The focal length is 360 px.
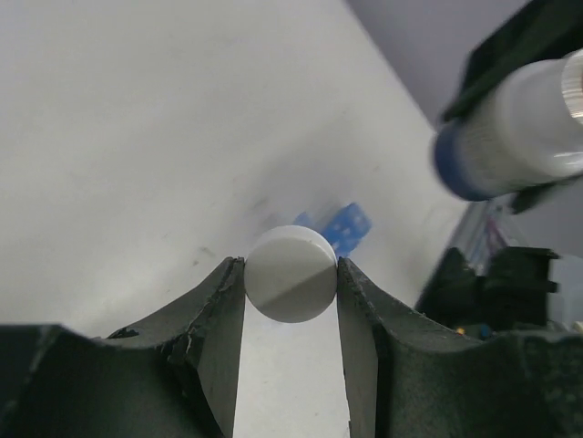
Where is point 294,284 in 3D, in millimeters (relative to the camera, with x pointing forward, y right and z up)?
(143, 1, -25)

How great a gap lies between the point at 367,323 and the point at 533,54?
0.516ft

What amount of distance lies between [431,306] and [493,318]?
83mm

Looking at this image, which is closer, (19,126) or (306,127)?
(19,126)

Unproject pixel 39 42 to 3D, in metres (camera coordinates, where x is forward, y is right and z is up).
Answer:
(0.311, -0.222, 0.158)

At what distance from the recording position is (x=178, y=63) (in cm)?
38.5

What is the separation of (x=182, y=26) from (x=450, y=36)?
44.2 cm

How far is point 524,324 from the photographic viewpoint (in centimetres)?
39.9

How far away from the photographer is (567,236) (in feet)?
2.185

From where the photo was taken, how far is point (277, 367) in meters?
0.342

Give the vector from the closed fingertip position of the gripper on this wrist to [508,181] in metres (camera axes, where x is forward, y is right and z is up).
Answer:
(0.013, 0.100, 0.037)

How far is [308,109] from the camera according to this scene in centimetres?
47.4

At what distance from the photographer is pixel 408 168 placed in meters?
0.559

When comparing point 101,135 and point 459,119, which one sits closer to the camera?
point 459,119

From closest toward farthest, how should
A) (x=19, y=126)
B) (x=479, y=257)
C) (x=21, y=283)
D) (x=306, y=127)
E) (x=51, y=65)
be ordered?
(x=21, y=283), (x=19, y=126), (x=51, y=65), (x=306, y=127), (x=479, y=257)

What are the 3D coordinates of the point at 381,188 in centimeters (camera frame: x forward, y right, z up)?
(50.8, 12.7, 4.9)

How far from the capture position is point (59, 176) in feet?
0.946

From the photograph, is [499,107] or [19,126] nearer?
[499,107]

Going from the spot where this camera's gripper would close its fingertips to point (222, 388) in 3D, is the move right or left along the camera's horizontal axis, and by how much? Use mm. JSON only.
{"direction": "left", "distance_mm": 18}

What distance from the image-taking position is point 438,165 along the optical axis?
19.4 cm

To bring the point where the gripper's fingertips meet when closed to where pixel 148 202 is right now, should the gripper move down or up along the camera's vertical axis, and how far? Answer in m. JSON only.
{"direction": "up", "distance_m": 0.036}

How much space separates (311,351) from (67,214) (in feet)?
0.847

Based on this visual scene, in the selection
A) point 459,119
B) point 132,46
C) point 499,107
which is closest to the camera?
point 499,107

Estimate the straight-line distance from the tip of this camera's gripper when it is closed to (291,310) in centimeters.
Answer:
1.8

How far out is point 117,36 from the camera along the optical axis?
354 mm

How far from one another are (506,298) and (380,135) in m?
0.284

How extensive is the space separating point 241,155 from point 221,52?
0.443ft
